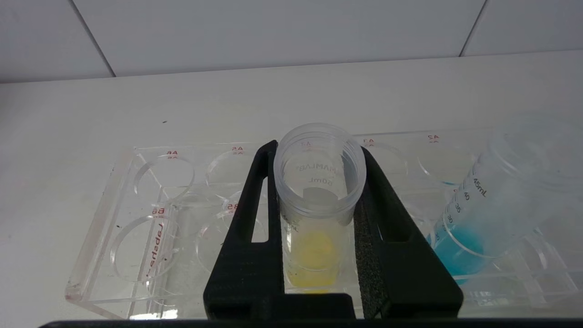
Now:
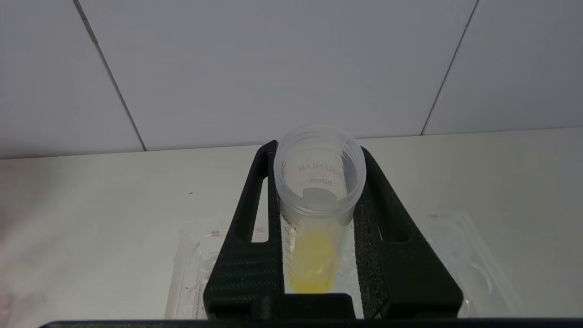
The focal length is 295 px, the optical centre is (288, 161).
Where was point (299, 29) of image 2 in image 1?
out of view
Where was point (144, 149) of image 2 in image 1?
[112, 74]
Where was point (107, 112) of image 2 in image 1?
[55, 17]
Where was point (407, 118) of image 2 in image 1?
[446, 31]
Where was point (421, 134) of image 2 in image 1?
[461, 55]
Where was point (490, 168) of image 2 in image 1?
[558, 95]
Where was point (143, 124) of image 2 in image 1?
[106, 37]
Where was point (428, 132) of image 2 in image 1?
[472, 53]
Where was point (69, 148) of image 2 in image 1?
[21, 71]
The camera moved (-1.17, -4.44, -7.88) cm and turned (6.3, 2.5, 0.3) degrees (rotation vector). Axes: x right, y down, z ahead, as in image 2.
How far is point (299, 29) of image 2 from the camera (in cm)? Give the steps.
Same point in image 1: out of view, so can't triangulate
Estimated depth ≈ 31.3 cm
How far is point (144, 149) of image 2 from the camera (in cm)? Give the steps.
Same point in image 1: (112, 74)
Lens distortion: small
Corrected for the turn = (112, 74) rotated by (-6.3, -2.5, -0.3) degrees = (99, 107)
Parallax in x = 99 − 144 = -45 px
Pixels from centre = 99 − 288 = -189 px
Depth = (focal length × move right − pixels from centre × move ahead) ÷ parallax = (295 × (-1.17) − (-189) × (-7.88)) ÷ (-45) = (-345.15 − 1489.32) ÷ (-45) = -1834.47 ÷ (-45) = 40.8 cm
